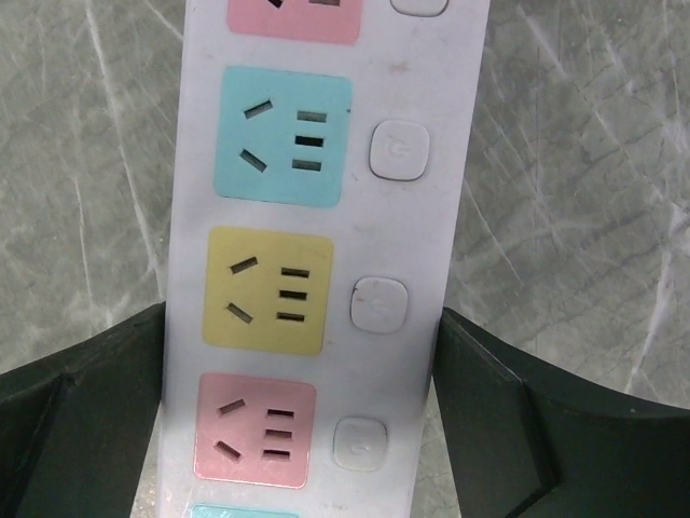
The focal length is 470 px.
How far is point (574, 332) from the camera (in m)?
0.161
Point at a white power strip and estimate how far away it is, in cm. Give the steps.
Position in the image: (329, 83)
Endpoints: (171, 248), (448, 267)
Apparent size = √((448 − 171)² + (267 − 248)²) = 278 px
True size ≈ 7.6 cm
Depth = focal length × true size / apparent size = 470 × 7.6 / 278 = 12.8 cm
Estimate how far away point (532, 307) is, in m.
0.160
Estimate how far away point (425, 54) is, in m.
0.119
